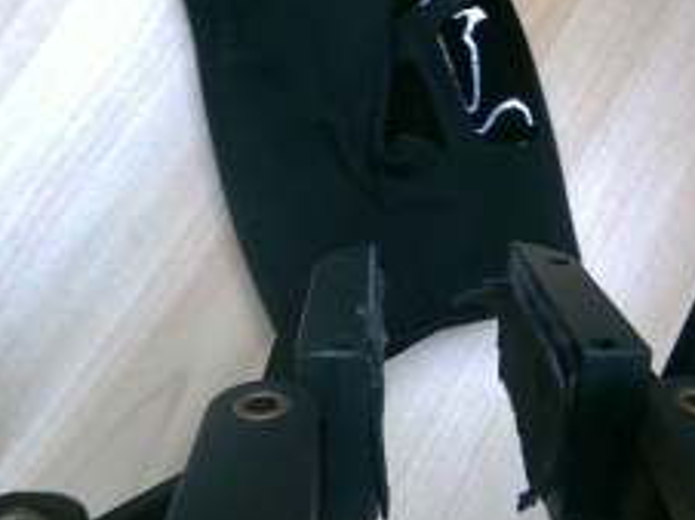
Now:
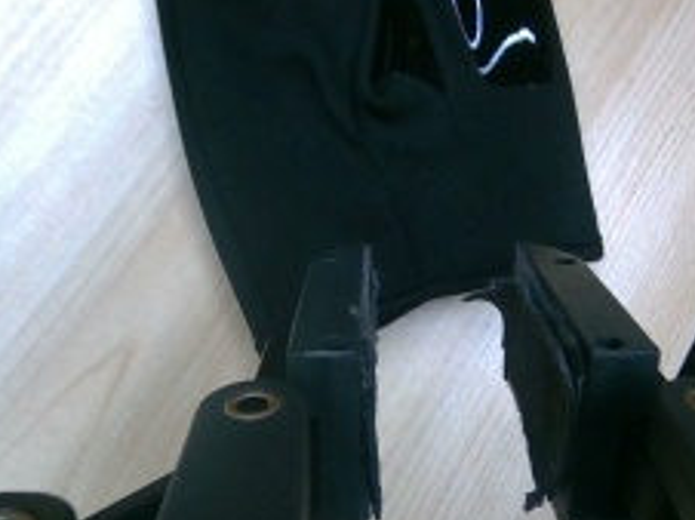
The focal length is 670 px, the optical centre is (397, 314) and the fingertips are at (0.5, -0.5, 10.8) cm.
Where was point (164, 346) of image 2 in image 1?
[212, 374]
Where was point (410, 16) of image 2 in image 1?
[416, 88]
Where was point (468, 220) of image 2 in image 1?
[471, 259]
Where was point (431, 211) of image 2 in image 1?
[438, 252]
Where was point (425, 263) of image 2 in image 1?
[435, 297]
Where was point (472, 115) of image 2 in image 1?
[471, 170]
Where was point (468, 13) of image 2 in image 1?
[466, 82]
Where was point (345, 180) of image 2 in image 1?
[365, 227]
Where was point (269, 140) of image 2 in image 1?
[299, 194]
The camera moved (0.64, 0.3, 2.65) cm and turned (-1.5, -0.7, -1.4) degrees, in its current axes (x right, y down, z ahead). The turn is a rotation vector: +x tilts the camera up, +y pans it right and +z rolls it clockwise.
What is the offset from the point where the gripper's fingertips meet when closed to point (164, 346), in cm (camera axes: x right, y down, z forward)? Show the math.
Same point in image 1: (212, 374)
Lens distortion: small
Without the rotation = (212, 374) rotated by (1.5, 0.7, 1.4) degrees = (220, 352)
Disparity in x = 220 − 164 = 56 px
Pixels from centre = 220 − 397 = -177 px
Depth = (focal length × move right − pixels from centre × move ahead) ÷ disparity = (670 × 0.64 − (-177) × 2.65) ÷ 56 = (428.8 − (-469.05)) ÷ 56 = 897.85 ÷ 56 = 16.0 cm
Right of the camera = (x − centre x) × depth ÷ focal length = (164 − 397) × 16.0 ÷ 670 = -5.6 cm
Down from the camera = (y − centre y) × depth ÷ focal length = (346 − 314) × 16.0 ÷ 670 = 0.8 cm
From the fingertips = (right, down, depth) − fingertips = (-5.6, 0.8, 16.0) − (0.5, -0.5, 10.8) = (-6.1, 1.3, 5.2) cm
Between the fingers? no
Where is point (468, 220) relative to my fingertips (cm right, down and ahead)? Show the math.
Same point in image 1: (471, 259)
Lens distortion: small
Without the rotation = (471, 259) rotated by (1.5, 0.7, 1.4) degrees = (481, 243)
Disparity in y = 243 − 220 = 23 px
Pixels from centre = 243 − 314 = -71 px
Depth = (focal length × move down − pixels from centre × move ahead) ÷ disparity = (670 × 0.3 − (-71) × 2.65) ÷ 23 = (201 − (-188.15)) ÷ 23 = 389.15 ÷ 23 = 16.9 cm
Right of the camera = (x − centre x) × depth ÷ focal length = (468 − 397) × 16.9 ÷ 670 = 1.8 cm
Down from the camera = (y − centre y) × depth ÷ focal length = (220 − 314) × 16.9 ÷ 670 = -2.4 cm
From the fingertips = (right, down, depth) − fingertips = (1.8, -2.4, 16.9) − (0.5, -0.5, 10.8) = (1.3, -1.9, 6.1) cm
Between the fingers? no
